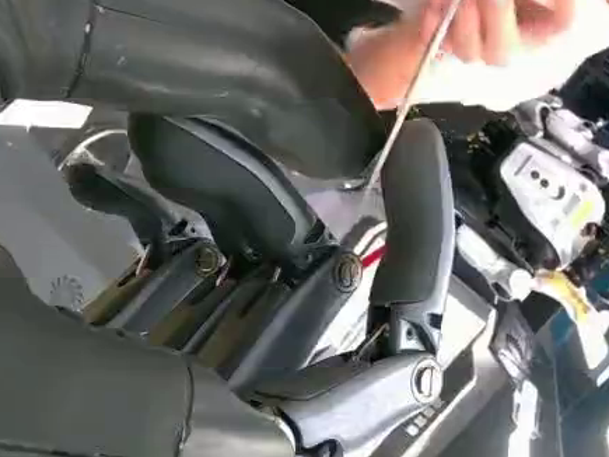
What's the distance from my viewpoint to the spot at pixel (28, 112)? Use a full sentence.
The depth of the spot at pixel (28, 112) is 568 mm.
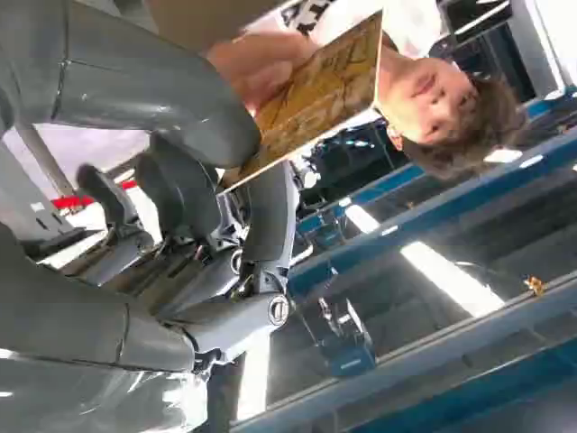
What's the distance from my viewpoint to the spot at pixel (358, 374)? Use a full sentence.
The depth of the spot at pixel (358, 374) is 2397 mm.
